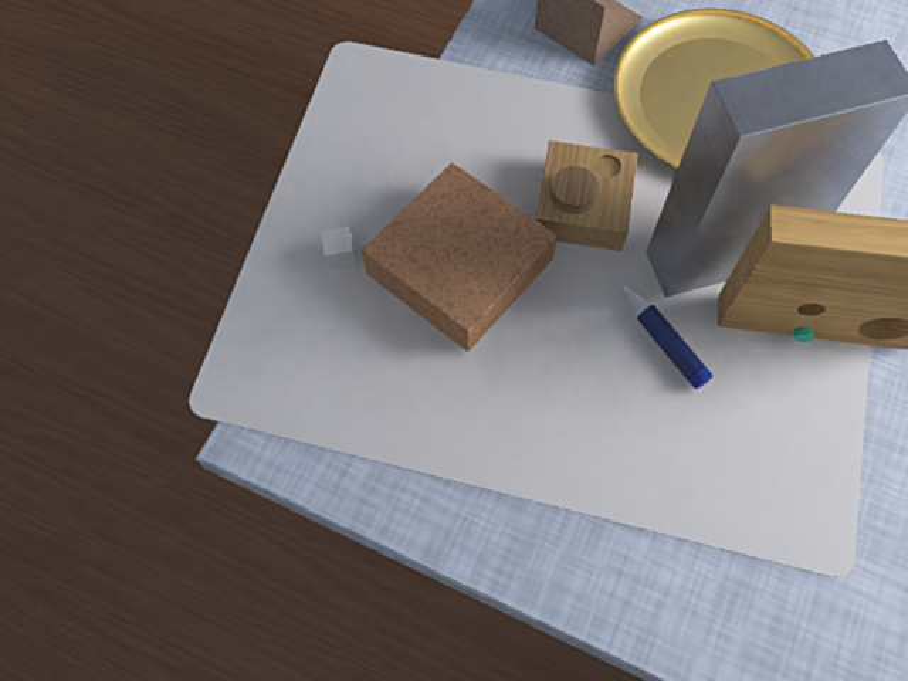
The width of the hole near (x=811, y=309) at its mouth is 18 mm.
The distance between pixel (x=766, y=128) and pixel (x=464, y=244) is 230 mm.
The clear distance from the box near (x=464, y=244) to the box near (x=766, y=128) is 72 mm.
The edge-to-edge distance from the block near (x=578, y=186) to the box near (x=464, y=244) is 5 mm.
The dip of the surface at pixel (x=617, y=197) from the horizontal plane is 0°.
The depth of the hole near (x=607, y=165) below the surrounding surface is 4 mm.
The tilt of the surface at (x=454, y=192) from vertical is 90°.
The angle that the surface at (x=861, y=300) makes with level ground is 90°.
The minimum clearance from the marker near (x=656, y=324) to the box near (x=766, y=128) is 15 mm.
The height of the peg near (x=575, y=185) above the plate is 12 mm.
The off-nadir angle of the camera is 24°.
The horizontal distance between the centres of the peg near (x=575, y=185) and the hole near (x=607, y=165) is 38 mm.
